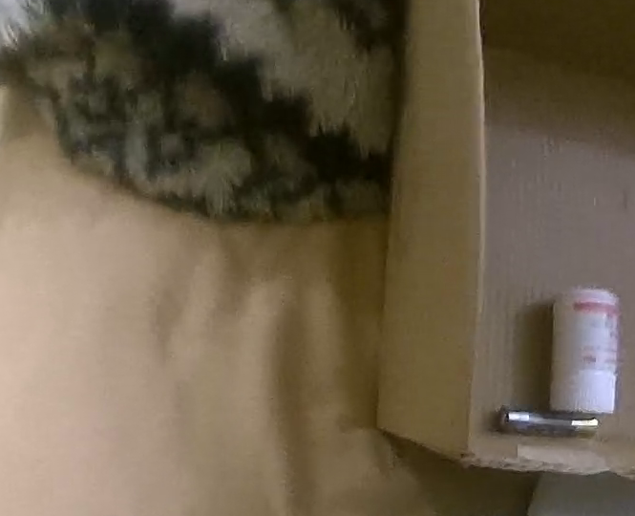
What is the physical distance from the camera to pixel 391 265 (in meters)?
0.221

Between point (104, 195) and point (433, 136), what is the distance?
0.150 meters

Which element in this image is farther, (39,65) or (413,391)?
(39,65)

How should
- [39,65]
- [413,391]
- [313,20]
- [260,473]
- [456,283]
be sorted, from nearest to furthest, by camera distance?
[456,283] → [413,391] → [260,473] → [313,20] → [39,65]

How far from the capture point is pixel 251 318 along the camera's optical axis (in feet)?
0.729

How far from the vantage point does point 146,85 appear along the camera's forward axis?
230 millimetres

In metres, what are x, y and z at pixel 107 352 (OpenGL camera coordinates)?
(-0.080, -0.034, -0.211)

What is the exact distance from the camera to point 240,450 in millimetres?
195

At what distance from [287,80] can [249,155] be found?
38 mm

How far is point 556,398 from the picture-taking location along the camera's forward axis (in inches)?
8.16

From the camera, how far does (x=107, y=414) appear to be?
0.198 meters

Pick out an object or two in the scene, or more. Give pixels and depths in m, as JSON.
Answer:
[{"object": "pill bottle", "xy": [586, 350], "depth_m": 0.204}]

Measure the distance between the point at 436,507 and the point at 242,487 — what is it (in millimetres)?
69

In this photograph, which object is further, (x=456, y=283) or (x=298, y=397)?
(x=298, y=397)

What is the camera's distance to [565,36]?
0.782 feet

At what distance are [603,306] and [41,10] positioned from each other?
257mm

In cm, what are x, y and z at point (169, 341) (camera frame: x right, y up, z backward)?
(-5.6, -3.0, -21.5)

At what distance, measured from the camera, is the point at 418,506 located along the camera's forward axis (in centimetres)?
19.0
